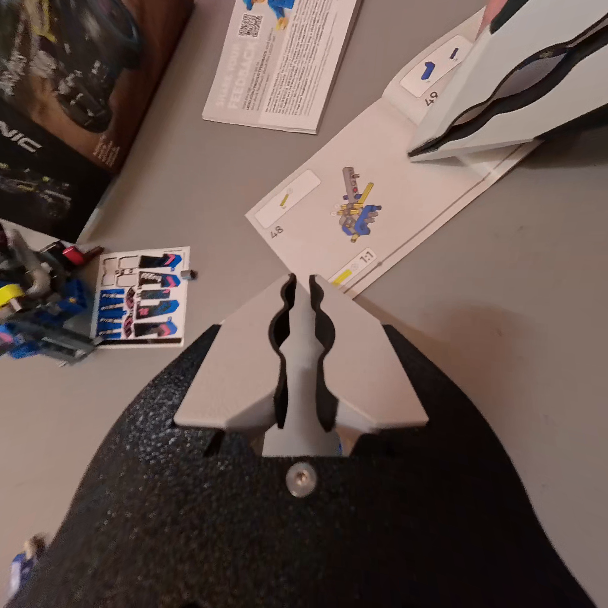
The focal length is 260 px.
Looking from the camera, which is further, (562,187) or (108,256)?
(108,256)

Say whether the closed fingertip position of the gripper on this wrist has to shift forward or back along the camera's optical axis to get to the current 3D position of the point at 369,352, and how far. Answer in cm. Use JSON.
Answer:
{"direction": "back", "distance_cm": 6.8}

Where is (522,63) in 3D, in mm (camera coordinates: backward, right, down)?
(-118, 101, -111)

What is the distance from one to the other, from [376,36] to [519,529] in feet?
0.973

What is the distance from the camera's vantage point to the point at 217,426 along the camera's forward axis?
2.49 inches

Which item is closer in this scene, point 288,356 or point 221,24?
point 288,356

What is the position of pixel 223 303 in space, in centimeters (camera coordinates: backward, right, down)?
(-19.0, -6.0, 0.0)

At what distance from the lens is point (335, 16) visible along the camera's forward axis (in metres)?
0.200

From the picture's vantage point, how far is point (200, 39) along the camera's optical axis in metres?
0.236

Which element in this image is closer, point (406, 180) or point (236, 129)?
point (406, 180)

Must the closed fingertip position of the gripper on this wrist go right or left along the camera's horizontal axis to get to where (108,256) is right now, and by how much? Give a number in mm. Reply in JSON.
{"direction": "left", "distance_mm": 166}

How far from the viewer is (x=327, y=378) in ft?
0.249

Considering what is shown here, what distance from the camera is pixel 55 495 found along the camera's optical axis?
0.621 feet

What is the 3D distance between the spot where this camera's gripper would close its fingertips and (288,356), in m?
0.056

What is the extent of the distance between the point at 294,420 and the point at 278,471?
0.123 m

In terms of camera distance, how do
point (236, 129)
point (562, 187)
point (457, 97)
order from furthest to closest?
1. point (236, 129)
2. point (562, 187)
3. point (457, 97)

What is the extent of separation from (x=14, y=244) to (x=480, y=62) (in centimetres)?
29.7

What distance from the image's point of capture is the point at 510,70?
4.76 inches

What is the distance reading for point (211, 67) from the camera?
0.749 feet

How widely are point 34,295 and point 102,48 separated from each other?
0.187m

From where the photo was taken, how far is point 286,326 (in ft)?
0.359

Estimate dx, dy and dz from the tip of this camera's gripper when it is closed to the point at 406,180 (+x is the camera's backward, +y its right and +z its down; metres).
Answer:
(-0.025, 0.071, -0.072)

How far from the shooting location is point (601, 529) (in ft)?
0.422

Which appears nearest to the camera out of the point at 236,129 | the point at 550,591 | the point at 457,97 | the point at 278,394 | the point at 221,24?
the point at 550,591

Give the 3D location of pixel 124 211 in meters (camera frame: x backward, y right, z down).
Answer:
(-0.221, -0.156, -0.081)

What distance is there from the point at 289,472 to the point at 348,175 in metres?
0.190

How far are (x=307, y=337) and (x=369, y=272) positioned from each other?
0.200ft
